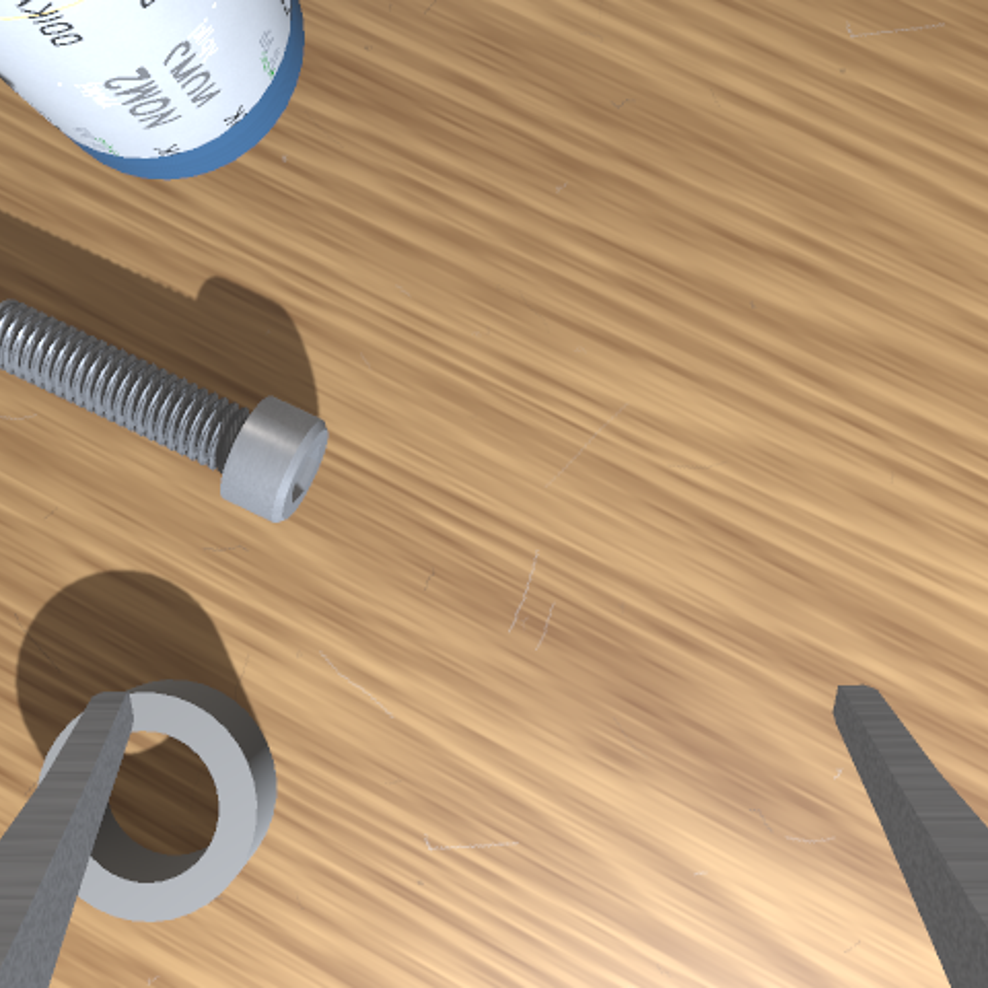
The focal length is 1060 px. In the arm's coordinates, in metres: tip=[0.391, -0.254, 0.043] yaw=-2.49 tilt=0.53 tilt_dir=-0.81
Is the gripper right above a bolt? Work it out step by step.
Bolt: pixel (165, 408)
Spot straight below the gripper: (492, 627)
Offset right in the picture ≈ -0.069 m
Offset up in the picture ≈ 0.049 m
Picture right, in the arm's axes = (cos(yaw), sin(yaw)) = (cos(-2.49), sin(-2.49)) = (-0.795, -0.606)
Picture up, in the arm's axes = (-sin(yaw), cos(yaw)) = (0.606, -0.795)
Move = offset right × picture right + offset up × picture up = -0.069 × (-0.795, -0.606) + 0.049 × (0.606, -0.795) = (0.085, 0.003) m
Target = tip + move = (0.391, -0.254) + (0.085, 0.003) = (0.476, -0.251) m
Distance to move = √(0.085² + 0.003²) = 0.085 m
Lined up (within 0.02 m)? 0.085 ≥ 0.02, so no
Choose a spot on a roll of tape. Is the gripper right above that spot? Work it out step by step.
Roll of tape: pixel (243, 807)
Spot straight below the gripper: (492, 627)
Offset right in the picture ≈ -0.052 m
Offset up in the picture ≈ -0.036 m
Picture right, in the arm's axes = (cos(yaw), sin(yaw)) = (cos(-2.49), sin(-2.49)) = (-0.795, -0.606)
Picture up, in the arm's axes = (-sin(yaw), cos(yaw)) = (0.606, -0.795)
Move = offset right × picture right + offset up × picture up = -0.052 × (-0.795, -0.606) + (-0.036) × (0.606, -0.795) = (0.020, 0.060) m
Target = tip + move = (0.391, -0.254) + (0.020, 0.060) = (0.411, -0.194) m
Distance to move = √(0.020² + 0.060²) = 0.063 m
Lined up (within 0.02 m)? 0.063 ≥ 0.02, so no
